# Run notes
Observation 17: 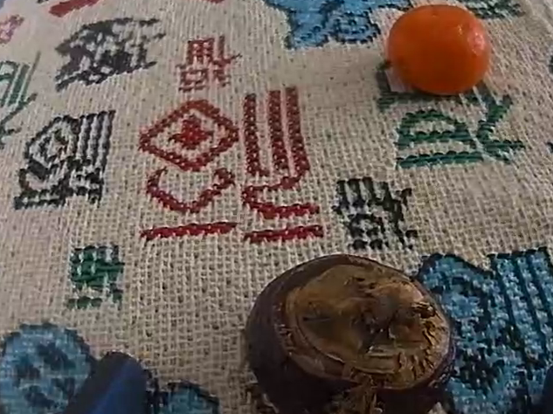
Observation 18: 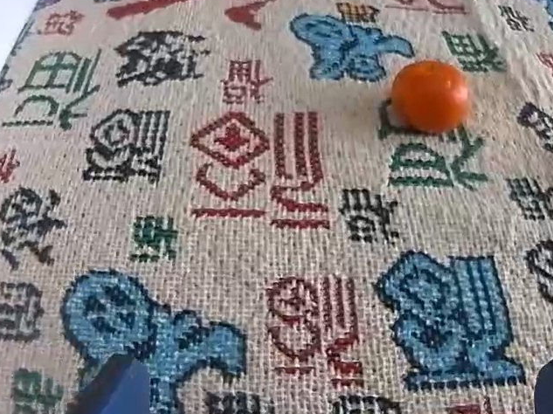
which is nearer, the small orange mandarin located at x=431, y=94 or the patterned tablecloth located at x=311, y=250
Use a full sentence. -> Looking at the small orange mandarin located at x=431, y=94 and the patterned tablecloth located at x=311, y=250, the camera sits closer to the patterned tablecloth.
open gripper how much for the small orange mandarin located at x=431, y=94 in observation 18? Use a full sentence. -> The breadth of the small orange mandarin located at x=431, y=94 in observation 18 is about 4 centimeters.
